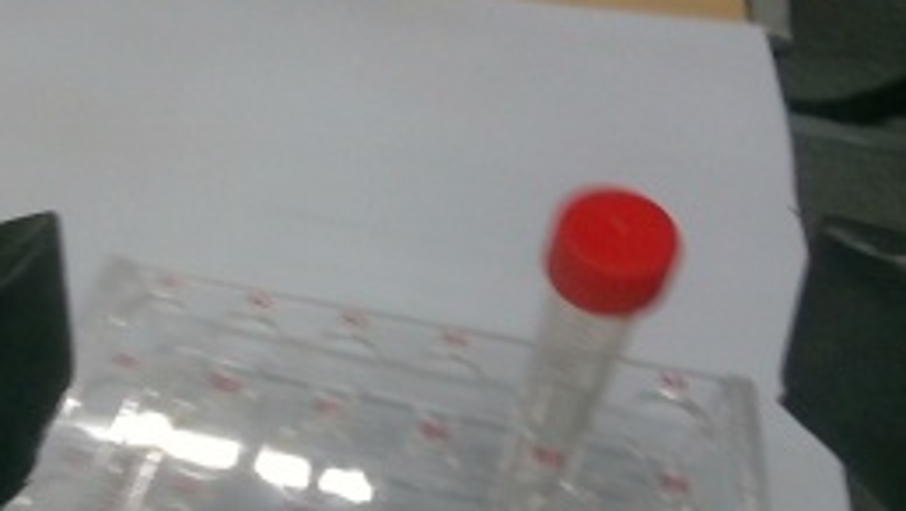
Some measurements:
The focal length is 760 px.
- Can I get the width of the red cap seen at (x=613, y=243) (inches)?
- 0.7 inches
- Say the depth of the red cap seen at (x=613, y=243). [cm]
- 12.2 centimeters
